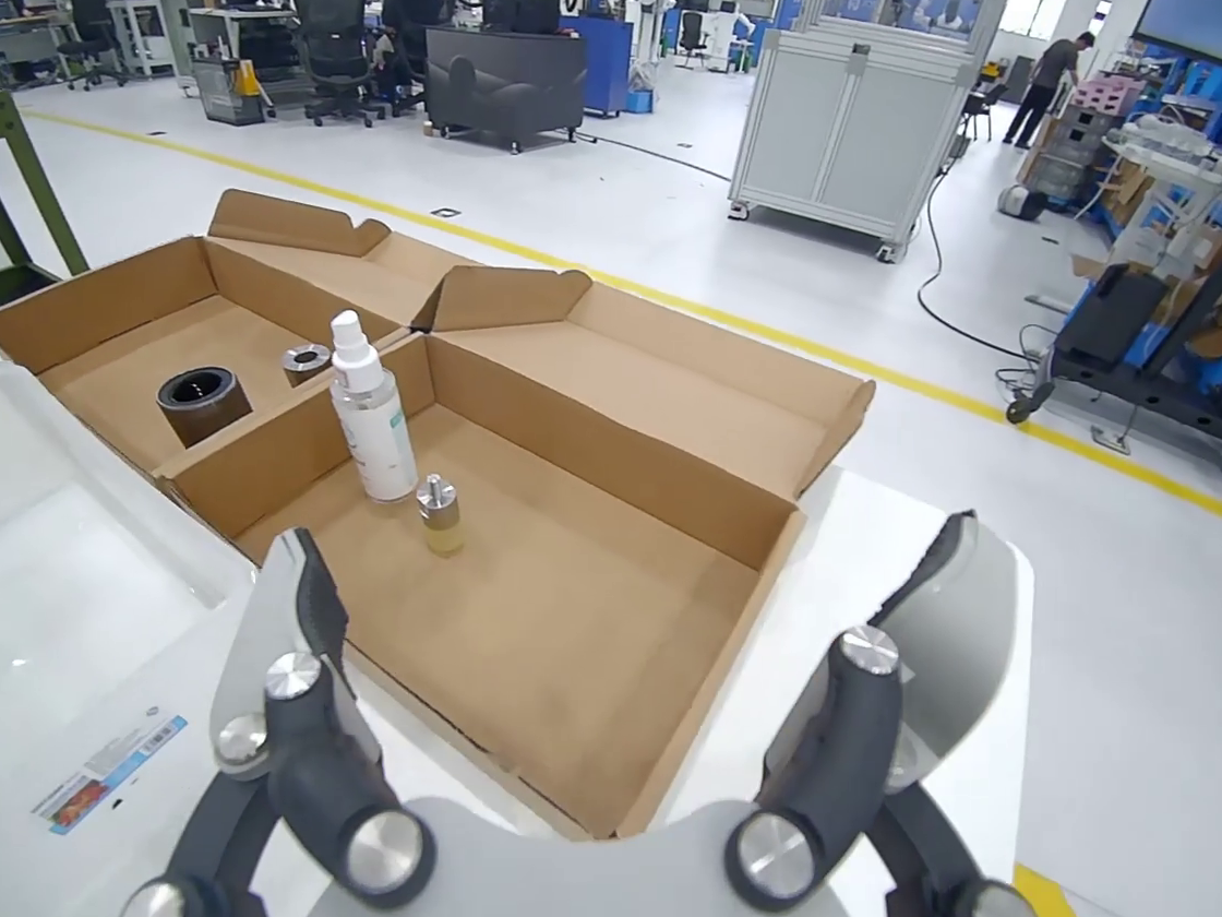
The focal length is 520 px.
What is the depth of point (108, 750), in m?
0.200
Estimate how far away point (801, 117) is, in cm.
254.9
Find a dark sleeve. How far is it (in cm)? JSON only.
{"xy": [204, 404], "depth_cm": 34.6}
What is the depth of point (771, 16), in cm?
601.3
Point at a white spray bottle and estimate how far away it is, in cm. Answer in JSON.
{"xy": [366, 420], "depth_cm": 33.5}
